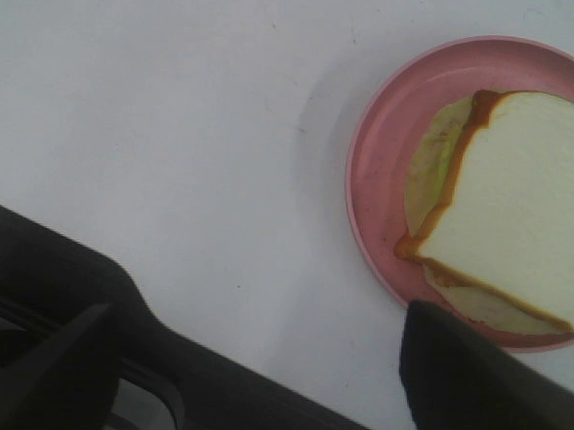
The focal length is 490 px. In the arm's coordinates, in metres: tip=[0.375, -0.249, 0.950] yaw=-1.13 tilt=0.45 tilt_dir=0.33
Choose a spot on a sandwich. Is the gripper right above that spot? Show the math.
Sandwich: at (515, 201)
Going straight down, the gripper lands at: (236, 283)
Gap right in the image ≈ 0.162 m
Gap up in the image ≈ 0.052 m
Image right, in the arm's axes = (cos(yaw), sin(yaw)) = (cos(-1.13), sin(-1.13)) = (0.427, -0.904)
Image up, in the arm's axes = (-sin(yaw), cos(yaw)) = (0.904, 0.427)
Move = gap right × image right + gap up × image up = 0.162 × (0.427, -0.904) + 0.052 × (0.904, 0.427) = (0.116, -0.124) m
New position = tip + move = (0.375, -0.249) + (0.116, -0.124) = (0.491, -0.373) m
Length of the move = √(0.116² + (-0.124)²) = 0.170 m
Lined up (within 0.02 m)? 0.170 ≥ 0.02, so no
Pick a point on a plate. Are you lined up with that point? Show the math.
Plate: at (379, 182)
Going straight down, the gripper lands at: (236, 283)
Gap right in the image ≈ 0.097 m
Gap up in the image ≈ 0.069 m
Image right, in the arm's axes = (cos(yaw), sin(yaw)) = (cos(-1.13), sin(-1.13)) = (0.427, -0.904)
Image up, in the arm's axes = (-sin(yaw), cos(yaw)) = (0.904, 0.427)
Move = gap right × image right + gap up × image up = 0.097 × (0.427, -0.904) + 0.069 × (0.904, 0.427) = (0.104, -0.058) m
New position = tip + move = (0.375, -0.249) + (0.104, -0.058) = (0.479, -0.307) m
Length of the move = √(0.104² + (-0.058)²) = 0.119 m
Lined up (within 0.02 m)? 0.119 ≥ 0.02, so no
